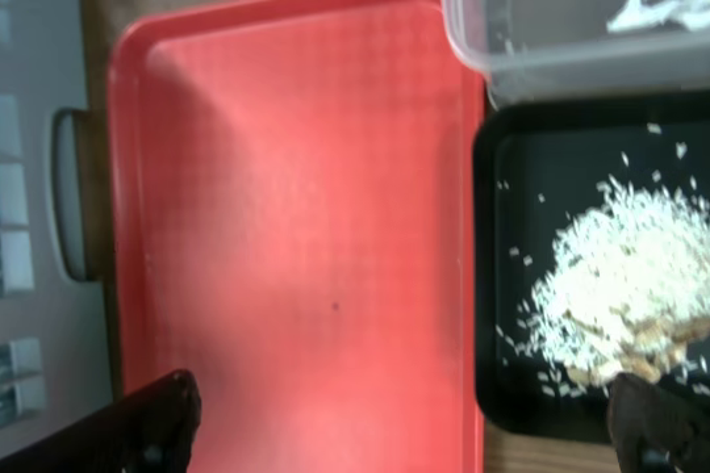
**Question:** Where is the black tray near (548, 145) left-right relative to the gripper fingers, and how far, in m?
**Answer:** 0.088 metres right.

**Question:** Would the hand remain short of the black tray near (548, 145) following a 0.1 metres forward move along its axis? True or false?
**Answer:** True.

